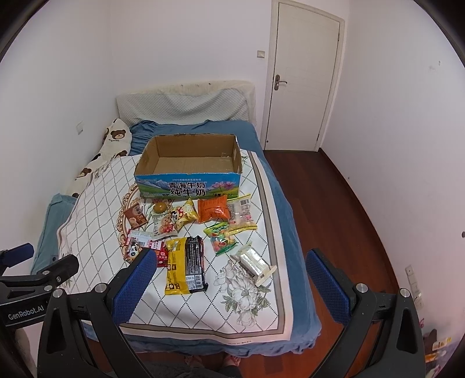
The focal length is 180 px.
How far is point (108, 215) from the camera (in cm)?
53.3
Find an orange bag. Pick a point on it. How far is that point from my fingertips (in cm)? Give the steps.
Where the fingertips would meet: at (233, 245), depth ≈ 12.9 cm
Orange bag: at (210, 209), depth ≈ 52.5 cm
Forward = object depth − fingertip depth = 52.5 − 12.9 = 39.6 cm
Right of the fingertips ≈ -6.4 cm
Down from the fingertips ≈ 0.3 cm
Distance = √(forward² + right² + down²) = √(39.6² + (-6.4)² + 0.3²) = 40.1 cm
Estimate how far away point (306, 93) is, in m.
1.690
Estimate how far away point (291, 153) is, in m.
2.206
